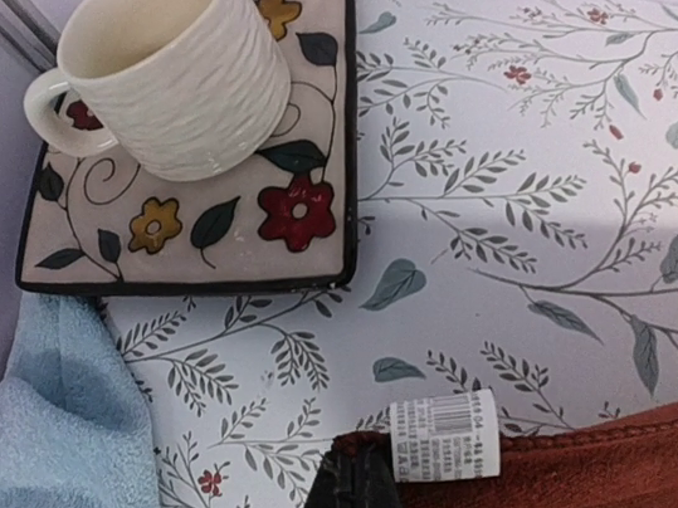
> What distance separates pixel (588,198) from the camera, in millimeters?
193 millimeters
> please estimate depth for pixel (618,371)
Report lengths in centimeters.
16.7 centimeters
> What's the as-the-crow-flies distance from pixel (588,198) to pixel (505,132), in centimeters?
5.6 centimeters
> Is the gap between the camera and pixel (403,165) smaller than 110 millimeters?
no
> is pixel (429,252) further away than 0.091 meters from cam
yes
